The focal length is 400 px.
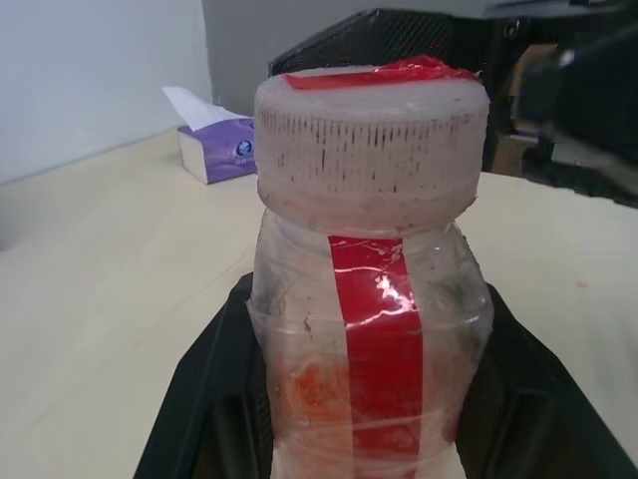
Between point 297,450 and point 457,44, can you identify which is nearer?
point 297,450

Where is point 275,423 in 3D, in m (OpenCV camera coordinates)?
(-0.008, 0.032, 0.071)

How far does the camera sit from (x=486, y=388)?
6.2cm

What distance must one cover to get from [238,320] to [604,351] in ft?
1.039

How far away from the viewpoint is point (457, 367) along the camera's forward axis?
6.2 cm

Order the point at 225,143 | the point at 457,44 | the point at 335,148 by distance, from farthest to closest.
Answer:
the point at 225,143 → the point at 457,44 → the point at 335,148

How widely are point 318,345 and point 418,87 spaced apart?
0.042 meters

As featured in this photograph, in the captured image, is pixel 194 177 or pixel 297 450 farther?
pixel 194 177

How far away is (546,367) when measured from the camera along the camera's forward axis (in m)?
0.061

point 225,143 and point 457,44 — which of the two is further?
point 225,143

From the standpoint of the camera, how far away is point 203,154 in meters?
0.520

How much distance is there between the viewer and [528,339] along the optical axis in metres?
0.065

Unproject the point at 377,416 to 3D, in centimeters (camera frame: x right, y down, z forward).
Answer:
(0.9, 2.8, 6.4)

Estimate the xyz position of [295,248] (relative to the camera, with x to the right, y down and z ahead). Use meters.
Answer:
(-0.004, 0.001, 0.065)

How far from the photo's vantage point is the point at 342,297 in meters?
0.060

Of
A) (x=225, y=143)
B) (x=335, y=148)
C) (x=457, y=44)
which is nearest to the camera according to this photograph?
(x=335, y=148)

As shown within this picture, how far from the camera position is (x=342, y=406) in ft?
0.211

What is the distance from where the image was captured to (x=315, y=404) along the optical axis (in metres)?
0.065

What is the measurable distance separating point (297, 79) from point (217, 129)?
1.668 ft

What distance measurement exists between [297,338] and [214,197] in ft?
1.535

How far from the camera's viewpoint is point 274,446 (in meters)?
0.074

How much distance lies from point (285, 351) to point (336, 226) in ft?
0.071

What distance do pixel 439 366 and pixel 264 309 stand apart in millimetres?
29
